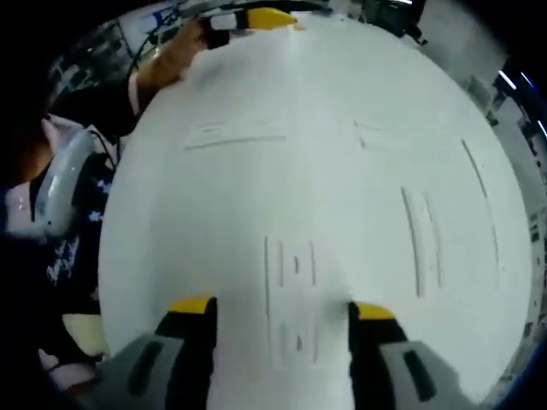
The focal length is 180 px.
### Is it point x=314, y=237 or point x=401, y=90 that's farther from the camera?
point x=401, y=90

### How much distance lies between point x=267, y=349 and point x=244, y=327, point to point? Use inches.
1.0 inches

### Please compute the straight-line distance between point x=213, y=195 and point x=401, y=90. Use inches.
13.2 inches

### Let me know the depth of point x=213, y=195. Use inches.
5.6 inches

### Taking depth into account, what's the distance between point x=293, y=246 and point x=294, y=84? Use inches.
8.0 inches

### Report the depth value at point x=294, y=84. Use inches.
7.5 inches

